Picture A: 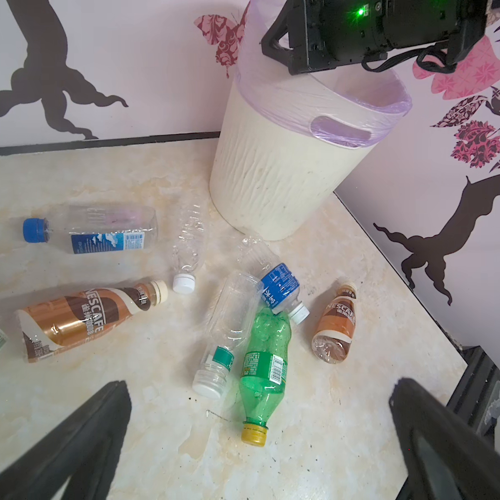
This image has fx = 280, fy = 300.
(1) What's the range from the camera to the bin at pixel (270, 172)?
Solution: Approximately 427 mm
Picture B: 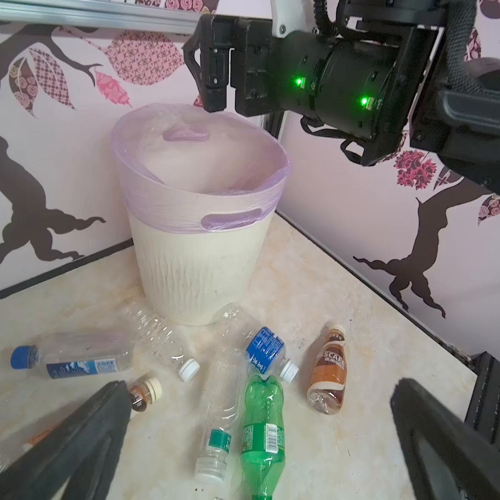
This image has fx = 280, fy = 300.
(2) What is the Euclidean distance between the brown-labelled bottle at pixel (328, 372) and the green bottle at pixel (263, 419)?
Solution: Approximately 135 mm
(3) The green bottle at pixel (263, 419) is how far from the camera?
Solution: Approximately 407 mm
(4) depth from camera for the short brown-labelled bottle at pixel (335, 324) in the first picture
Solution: Approximately 451 mm
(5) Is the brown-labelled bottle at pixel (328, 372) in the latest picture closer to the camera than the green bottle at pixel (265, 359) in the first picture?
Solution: No
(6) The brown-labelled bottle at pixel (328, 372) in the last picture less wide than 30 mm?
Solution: No
